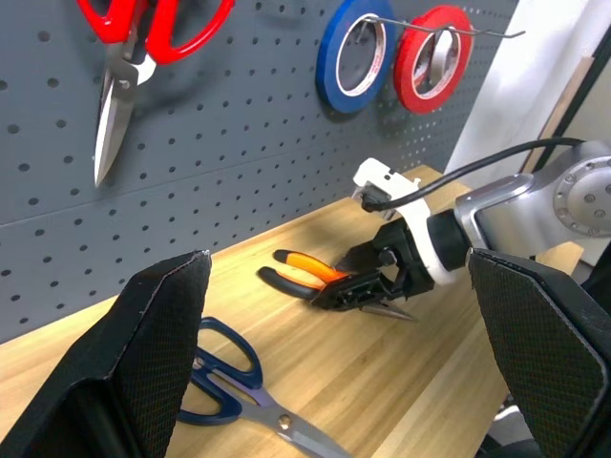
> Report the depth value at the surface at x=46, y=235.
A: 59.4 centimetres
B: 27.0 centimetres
B: 27.0 centimetres
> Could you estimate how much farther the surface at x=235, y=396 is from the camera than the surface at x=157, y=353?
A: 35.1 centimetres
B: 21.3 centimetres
B: 21.3 centimetres
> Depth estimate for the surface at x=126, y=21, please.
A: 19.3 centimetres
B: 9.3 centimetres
A: 19.3 centimetres
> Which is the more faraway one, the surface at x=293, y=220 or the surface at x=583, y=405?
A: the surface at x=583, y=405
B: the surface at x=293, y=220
B: the surface at x=293, y=220
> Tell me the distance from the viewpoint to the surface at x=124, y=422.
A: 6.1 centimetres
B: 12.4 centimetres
A: 6.1 centimetres
